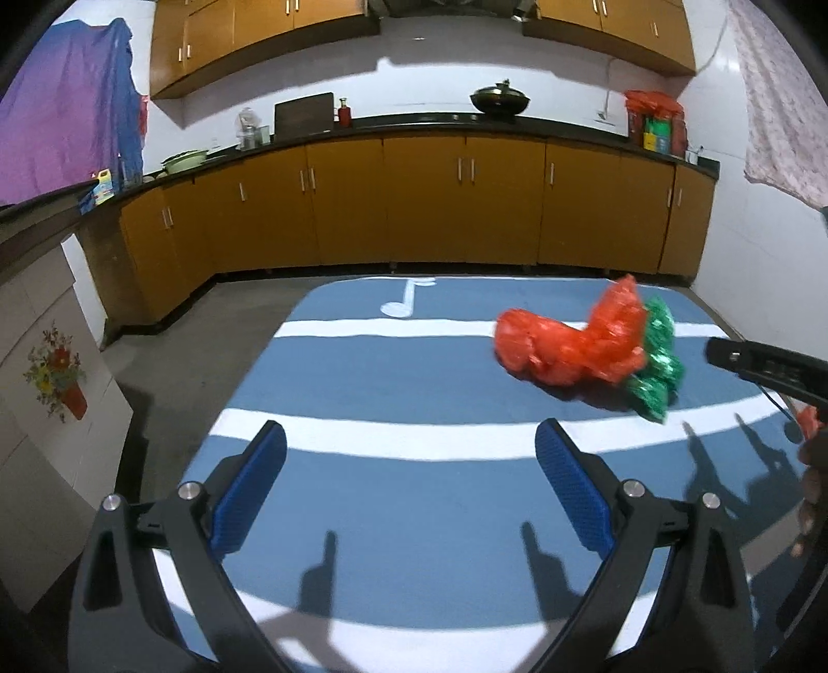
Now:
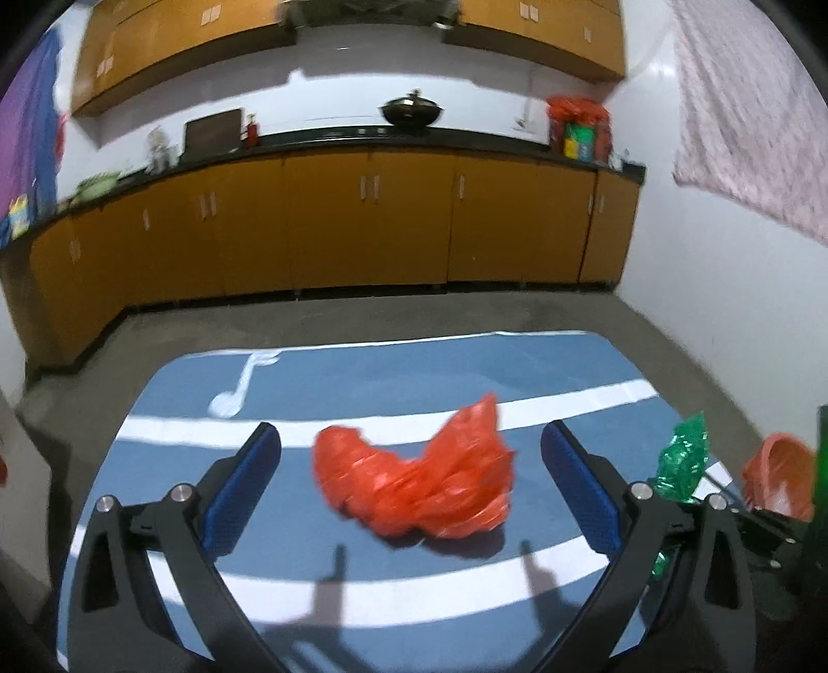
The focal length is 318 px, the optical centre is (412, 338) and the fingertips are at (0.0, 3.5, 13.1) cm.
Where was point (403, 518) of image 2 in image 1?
[578, 361]
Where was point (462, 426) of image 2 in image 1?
[618, 291]
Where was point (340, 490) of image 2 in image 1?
[525, 349]
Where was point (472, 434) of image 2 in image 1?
[625, 296]
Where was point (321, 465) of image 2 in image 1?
[507, 334]
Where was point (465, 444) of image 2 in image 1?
[621, 302]
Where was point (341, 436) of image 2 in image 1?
[521, 313]
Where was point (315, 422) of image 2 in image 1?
[485, 321]
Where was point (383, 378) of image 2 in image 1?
[529, 298]
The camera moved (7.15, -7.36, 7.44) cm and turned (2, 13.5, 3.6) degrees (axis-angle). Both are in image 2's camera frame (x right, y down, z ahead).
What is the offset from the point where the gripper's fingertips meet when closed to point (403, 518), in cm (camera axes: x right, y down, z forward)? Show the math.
Match in image 1: (578, 361)
Lens distortion: too large to triangulate
Depth by eye ≈ 13.9 cm
Right of the camera ≈ -0.4 cm
Down from the camera ≈ 8.9 cm
From the fingertips = (right, down, depth) - fingertips = (-0.4, 8.9, 13.9) - (0.0, 3.5, 13.1) = (-0.4, 5.4, 0.8) cm
Would closing now pinch that exact spot? no
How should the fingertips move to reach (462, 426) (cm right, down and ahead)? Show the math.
Match in image 1: (618, 291)
Lens distortion: too large to triangulate
Depth by eye ≈ 14.3 cm
Right of the camera ≈ 2.3 cm
Down from the camera ≈ 4.1 cm
From the fingertips = (right, down, depth) - fingertips = (2.3, 4.1, 14.3) - (0.0, 3.5, 13.1) = (2.3, 0.6, 1.2) cm
Would closing now pinch that exact spot? maybe
